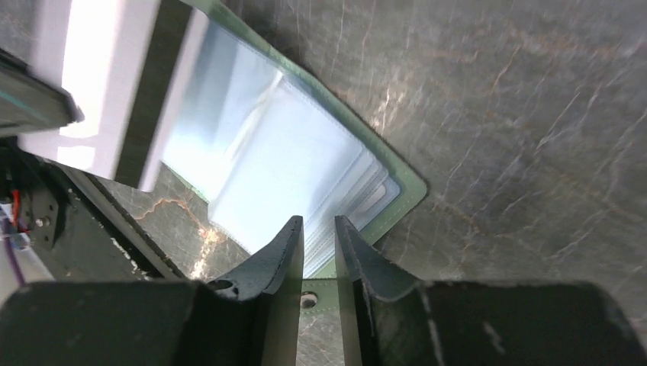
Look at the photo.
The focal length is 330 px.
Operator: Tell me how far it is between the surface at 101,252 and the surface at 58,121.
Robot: 8.0 in
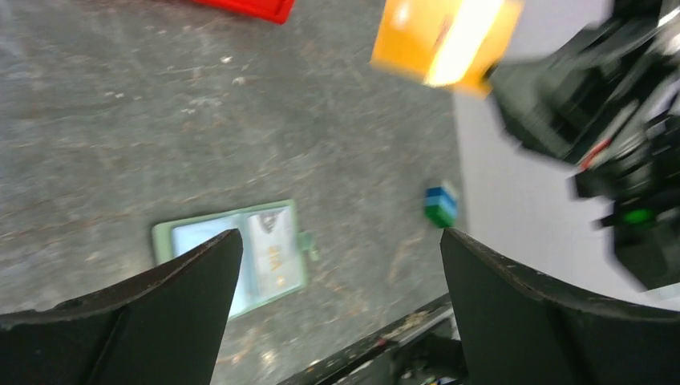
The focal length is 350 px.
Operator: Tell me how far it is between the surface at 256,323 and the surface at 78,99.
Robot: 10.0 in
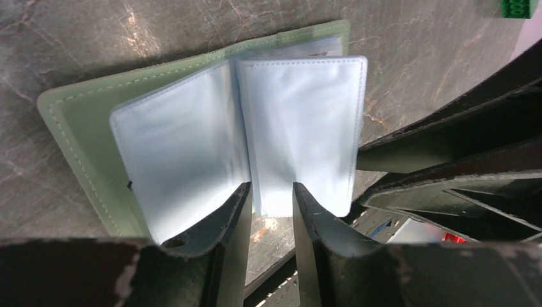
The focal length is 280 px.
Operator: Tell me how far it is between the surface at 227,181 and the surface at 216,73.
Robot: 2.1 in
